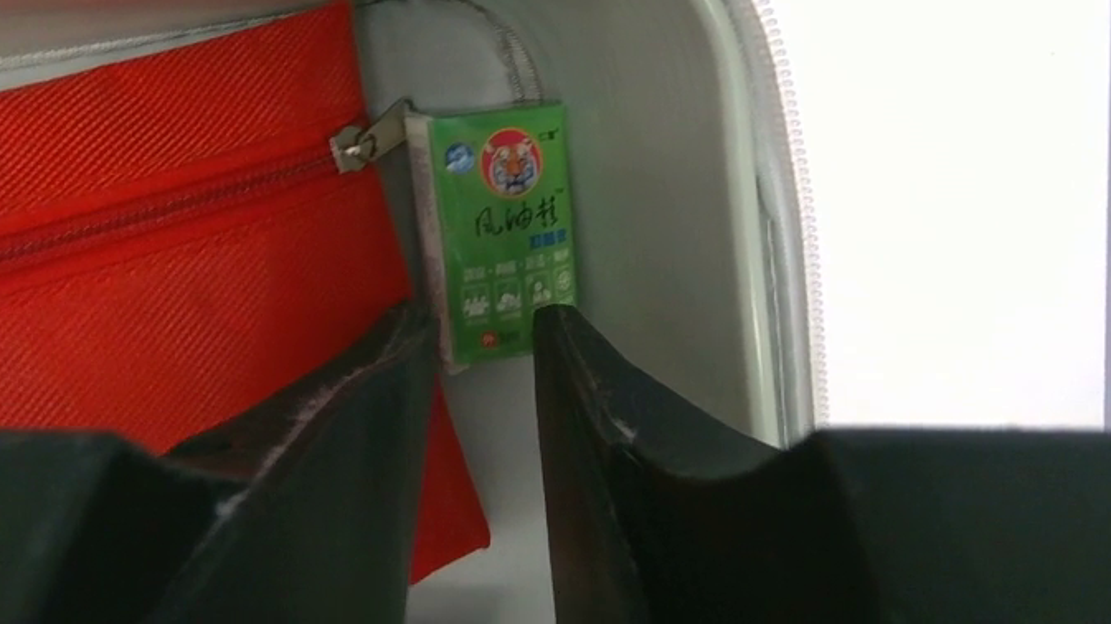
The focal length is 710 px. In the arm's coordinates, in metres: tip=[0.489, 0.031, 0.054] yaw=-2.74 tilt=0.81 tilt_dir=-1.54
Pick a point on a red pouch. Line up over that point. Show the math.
Red pouch: at (99, 251)
Going straight down, the gripper lands at: (467, 301)
Offset right in the picture ~ -0.070 m
Offset up in the picture ~ 0.016 m
Picture right, in the arm's axes = (cos(yaw), sin(yaw)) = (cos(-2.74), sin(-2.74)) = (-0.920, -0.391)
Picture up, in the arm's axes = (-sin(yaw), cos(yaw)) = (0.391, -0.920)
Move = offset right * picture right + offset up * picture up = -0.070 * (-0.920, -0.391) + 0.016 * (0.391, -0.920) = (0.071, 0.013) m
Target = tip + move = (0.489, 0.031) + (0.071, 0.013) = (0.560, 0.044) m
Length of the move = sqrt(0.071**2 + 0.013**2) = 0.072 m
Lined up before the move (within 0.02 m)? 0.072 >= 0.02, so no
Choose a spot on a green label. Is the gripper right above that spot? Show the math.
Green label: at (497, 152)
Going straight down, the gripper lands at: (467, 301)
Offset right in the picture ~ 0.007 m
Offset up in the picture ~ 0.033 m
Picture right, in the arm's axes = (cos(yaw), sin(yaw)) = (cos(-2.74), sin(-2.74)) = (-0.920, -0.391)
Picture up, in the arm's axes = (-sin(yaw), cos(yaw)) = (0.391, -0.920)
Move = offset right * picture right + offset up * picture up = 0.007 * (-0.920, -0.391) + 0.033 * (0.391, -0.920) = (0.006, -0.033) m
Target = tip + move = (0.489, 0.031) + (0.006, -0.033) = (0.495, -0.002) m
Length of the move = sqrt(0.006**2 + (-0.033)**2) = 0.034 m
Lined up (within 0.02 m)? 0.034 >= 0.02, so no
